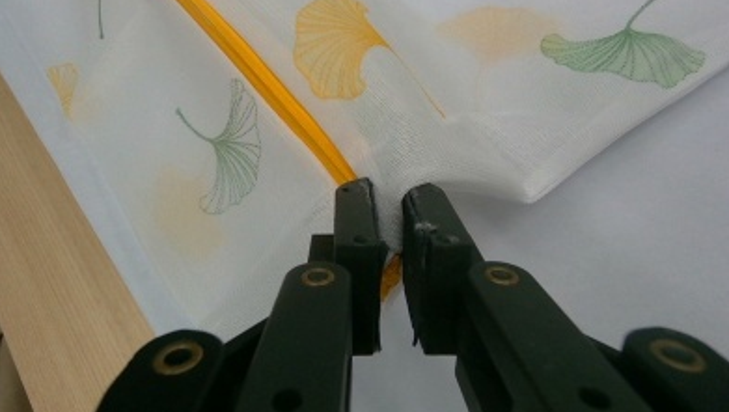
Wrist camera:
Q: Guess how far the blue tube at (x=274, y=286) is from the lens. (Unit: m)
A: not visible
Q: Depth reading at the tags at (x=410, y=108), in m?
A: tags not found
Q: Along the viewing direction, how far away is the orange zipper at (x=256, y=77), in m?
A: 0.166
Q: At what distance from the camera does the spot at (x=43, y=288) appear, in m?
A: 0.204
